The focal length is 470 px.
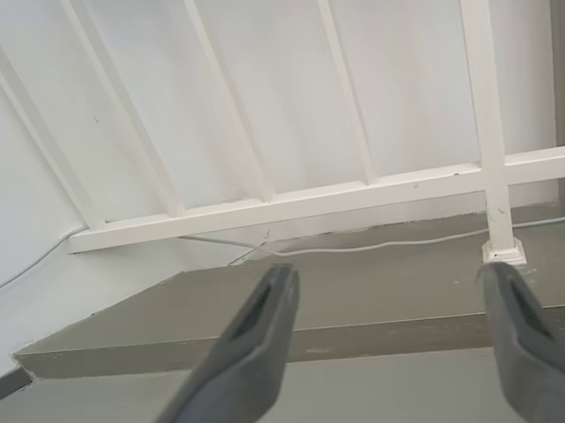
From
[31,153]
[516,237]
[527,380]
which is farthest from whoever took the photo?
[31,153]

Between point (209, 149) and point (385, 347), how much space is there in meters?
0.627

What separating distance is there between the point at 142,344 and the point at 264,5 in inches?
27.34

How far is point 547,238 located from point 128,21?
917 millimetres

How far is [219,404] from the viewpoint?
75 millimetres

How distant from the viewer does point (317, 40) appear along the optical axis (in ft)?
3.078

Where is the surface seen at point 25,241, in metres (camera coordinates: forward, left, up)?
(1.009, 0.499, -0.063)

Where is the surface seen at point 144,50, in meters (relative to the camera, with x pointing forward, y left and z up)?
(1.032, 0.275, 0.327)

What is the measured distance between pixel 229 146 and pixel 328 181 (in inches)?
9.62

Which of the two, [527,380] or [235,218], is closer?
[527,380]

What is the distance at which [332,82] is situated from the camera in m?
0.967

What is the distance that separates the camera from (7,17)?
2.981 ft

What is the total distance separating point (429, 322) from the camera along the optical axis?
702 millimetres

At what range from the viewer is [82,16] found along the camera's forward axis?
0.814 m

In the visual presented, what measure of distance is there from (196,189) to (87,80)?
31.3cm

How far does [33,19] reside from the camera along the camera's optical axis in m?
0.926

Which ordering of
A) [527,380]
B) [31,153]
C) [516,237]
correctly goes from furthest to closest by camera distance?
[31,153]
[516,237]
[527,380]

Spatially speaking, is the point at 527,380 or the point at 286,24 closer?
the point at 527,380

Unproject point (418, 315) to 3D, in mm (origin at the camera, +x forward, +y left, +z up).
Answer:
(715, -217, -169)

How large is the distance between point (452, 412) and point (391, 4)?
2.370 feet

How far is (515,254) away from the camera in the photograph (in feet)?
2.420

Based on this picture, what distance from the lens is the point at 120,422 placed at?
860 millimetres

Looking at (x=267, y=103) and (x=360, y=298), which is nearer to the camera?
(x=360, y=298)
